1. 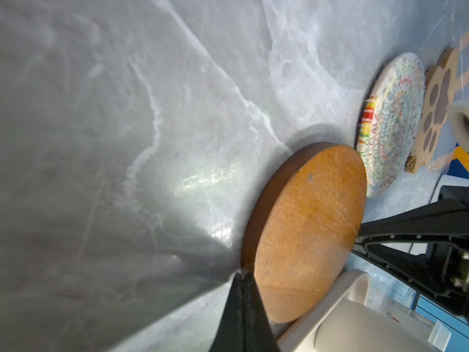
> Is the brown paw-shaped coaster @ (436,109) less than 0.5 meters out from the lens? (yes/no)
yes
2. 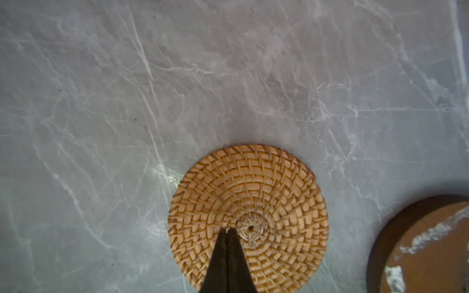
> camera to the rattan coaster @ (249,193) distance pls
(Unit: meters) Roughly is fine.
0.11 meters
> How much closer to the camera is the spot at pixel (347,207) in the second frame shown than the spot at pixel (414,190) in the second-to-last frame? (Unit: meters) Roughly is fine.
0.14 meters
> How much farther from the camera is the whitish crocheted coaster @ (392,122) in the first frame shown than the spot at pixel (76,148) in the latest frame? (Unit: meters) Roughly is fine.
0.04 meters
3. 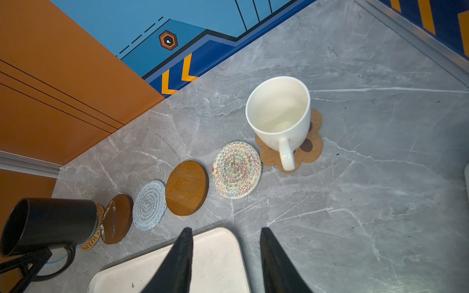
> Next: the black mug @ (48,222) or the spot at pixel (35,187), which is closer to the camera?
the black mug @ (48,222)
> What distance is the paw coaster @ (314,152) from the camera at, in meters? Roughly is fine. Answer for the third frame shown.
0.27 meters
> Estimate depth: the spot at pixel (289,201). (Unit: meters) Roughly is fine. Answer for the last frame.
0.26 meters
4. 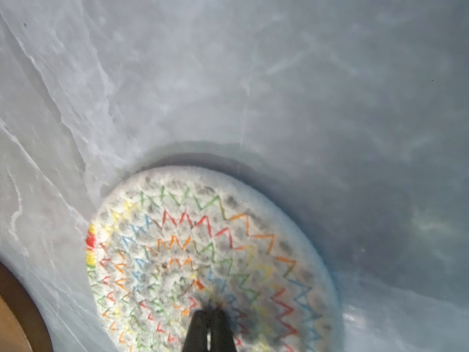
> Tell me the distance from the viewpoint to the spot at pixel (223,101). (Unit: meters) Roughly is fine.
0.08 meters
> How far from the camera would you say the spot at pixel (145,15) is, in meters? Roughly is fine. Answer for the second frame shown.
0.10 meters
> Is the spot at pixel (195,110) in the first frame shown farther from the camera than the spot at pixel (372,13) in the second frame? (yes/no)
no
